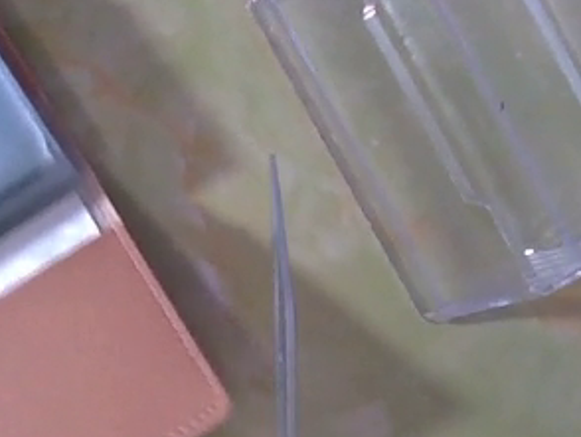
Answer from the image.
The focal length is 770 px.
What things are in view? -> A tan leather-like case, a clear plastic container, a thin pointed tool
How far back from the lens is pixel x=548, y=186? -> The camera's distance to pixel x=548, y=186 comes out to 21.9 cm.
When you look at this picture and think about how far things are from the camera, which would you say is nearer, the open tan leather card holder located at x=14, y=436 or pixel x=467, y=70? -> Measured from the camera, the closer of the open tan leather card holder located at x=14, y=436 and pixel x=467, y=70 is the open tan leather card holder located at x=14, y=436.
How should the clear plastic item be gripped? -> Grip it gently by its outer sides so the hard plastic doesn't crack or slip.
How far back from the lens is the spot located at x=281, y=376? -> Relative to the camera, the spot located at x=281, y=376 sits at a depth of 21.2 cm.
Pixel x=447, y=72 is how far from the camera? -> From the lens, pixel x=447, y=72 is about 21.9 cm away.
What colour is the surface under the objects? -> Mottled green with some brown
